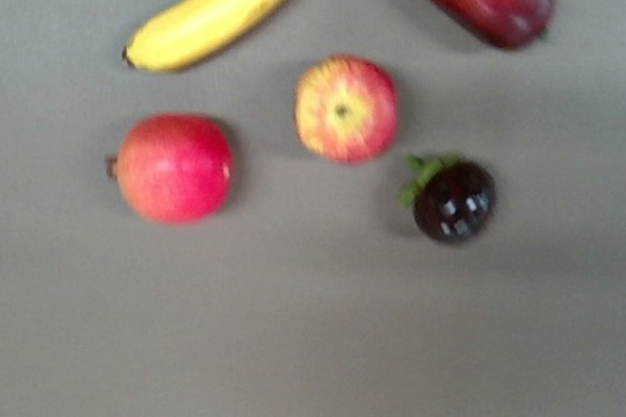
Would choosing the small dark fruit at (452, 192) be an error if the request was for whichever of the small dark fruit at (452, 192) and the banana is further left in the image?
Yes

Does a tool sliding straight from the small dark fruit at (452, 192) to the apple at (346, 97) move toward the image's left edge?
Yes

Is it wrong to say that the banana sits left of the apple from the camera's point of view?
No

